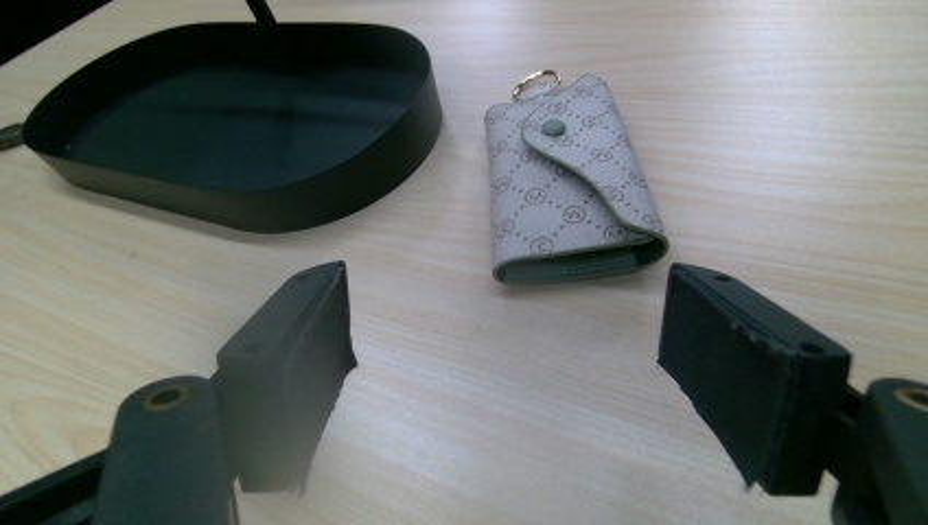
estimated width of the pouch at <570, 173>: 62 millimeters
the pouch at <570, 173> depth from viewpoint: 193 millimeters
